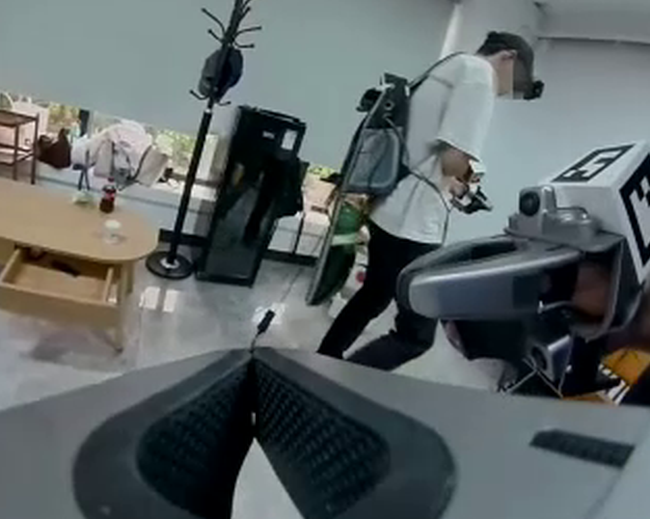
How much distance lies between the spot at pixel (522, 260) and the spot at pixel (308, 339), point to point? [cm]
Approx. 168.0 cm.
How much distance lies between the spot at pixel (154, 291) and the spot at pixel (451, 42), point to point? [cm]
Approx. 299.4 cm.
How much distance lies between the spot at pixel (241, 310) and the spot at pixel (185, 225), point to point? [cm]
Approx. 74.8 cm.
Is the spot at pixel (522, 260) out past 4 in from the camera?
Yes.
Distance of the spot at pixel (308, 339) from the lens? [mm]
Approx. 1794 mm.
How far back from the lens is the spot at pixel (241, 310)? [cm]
Approx. 176.6 cm.
